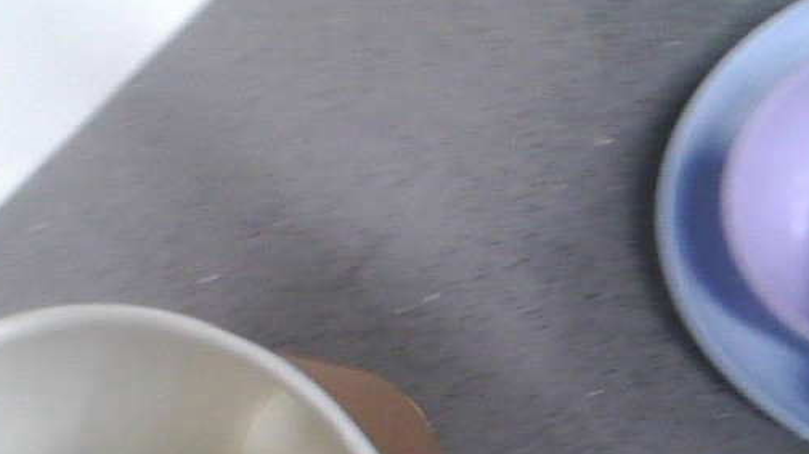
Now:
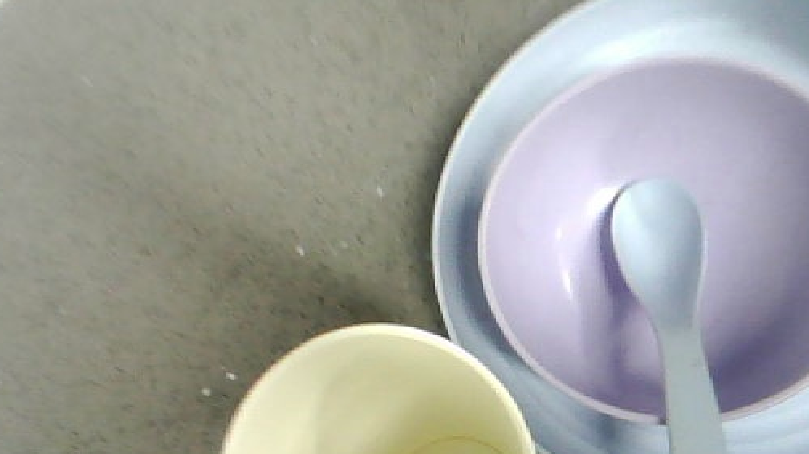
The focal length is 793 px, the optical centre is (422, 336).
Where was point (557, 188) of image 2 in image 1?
[793, 147]
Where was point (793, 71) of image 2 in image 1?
out of view
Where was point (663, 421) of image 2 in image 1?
out of view
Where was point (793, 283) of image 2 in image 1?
out of view
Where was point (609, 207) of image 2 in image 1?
out of view
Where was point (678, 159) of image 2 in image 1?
out of view
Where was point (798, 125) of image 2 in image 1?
out of view
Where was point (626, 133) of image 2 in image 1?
out of view
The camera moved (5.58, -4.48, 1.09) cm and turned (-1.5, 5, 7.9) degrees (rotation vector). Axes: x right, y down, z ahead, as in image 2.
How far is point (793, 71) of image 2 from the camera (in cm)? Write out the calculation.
Match in image 1: out of view, so can't triangulate
Estimated depth ~ 34.3 cm
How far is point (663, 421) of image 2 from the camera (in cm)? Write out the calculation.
Match in image 1: out of view, so can't triangulate
Estimated depth ~ 26.8 cm
